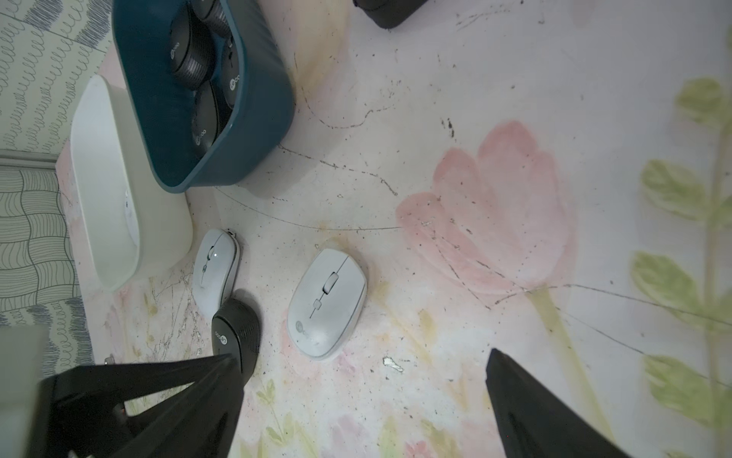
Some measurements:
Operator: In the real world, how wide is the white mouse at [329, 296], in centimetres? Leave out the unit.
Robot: 5.8
